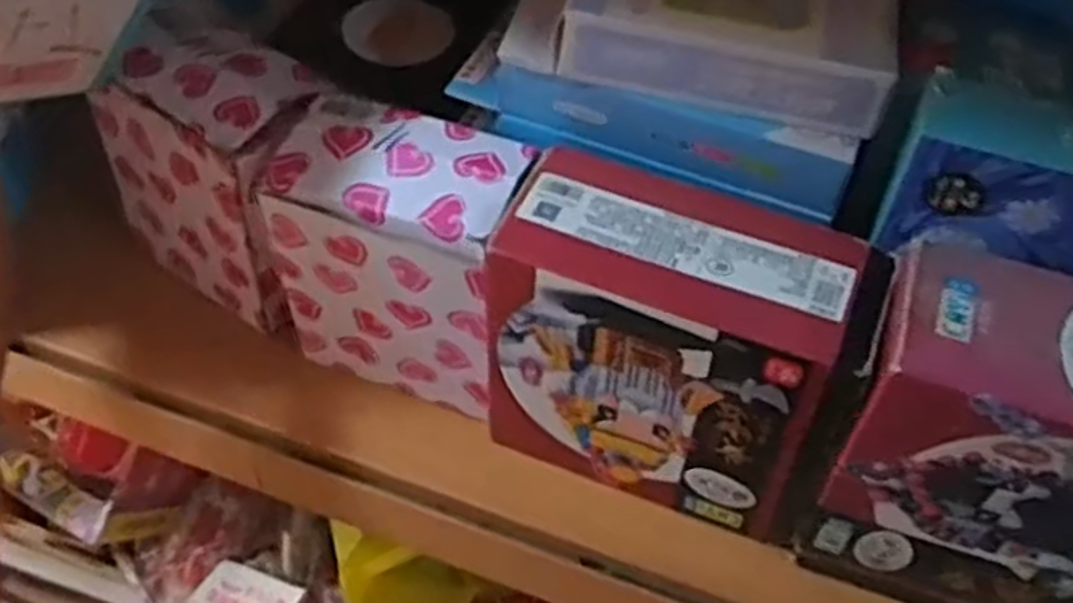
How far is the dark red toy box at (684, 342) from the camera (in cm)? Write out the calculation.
Endpoints: (484, 256), (829, 380)
Actual span ≈ 16.4 cm
Span in pixels = √((829 - 484)² + (380 - 256)²) = 367 px
Focal length ≈ 1010 px
Distance = focal length × actual span / span in pixels = 1010 × 16.4 / 367 = 45.1 cm
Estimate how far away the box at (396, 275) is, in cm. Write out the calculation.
Endpoints: (315, 99), (485, 417)
Actual span ≈ 17.2 cm
Span in pixels = √((485 - 315)² + (417 - 99)²) = 361 px
Distance = focal length × actual span / span in pixels = 1010 × 17.2 / 361 = 48.1 cm
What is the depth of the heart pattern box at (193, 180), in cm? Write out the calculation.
Endpoints: (228, 30), (228, 310)
Actual span ≈ 14.5 cm
Span in pixels = 310 - 30 = 280 px
Distance = focal length × actual span / span in pixels = 1010 × 14.5 / 280 = 52.3 cm
